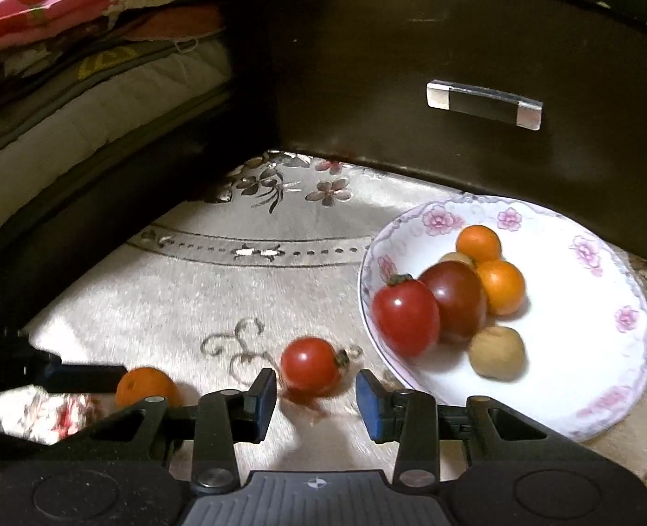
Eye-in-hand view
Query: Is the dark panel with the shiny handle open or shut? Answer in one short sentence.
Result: It appears to be shut.
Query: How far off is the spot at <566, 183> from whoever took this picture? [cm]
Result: approximately 21.7 cm
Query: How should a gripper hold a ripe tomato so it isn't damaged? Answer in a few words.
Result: Gently, with a light grip
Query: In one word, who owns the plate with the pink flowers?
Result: Unknown
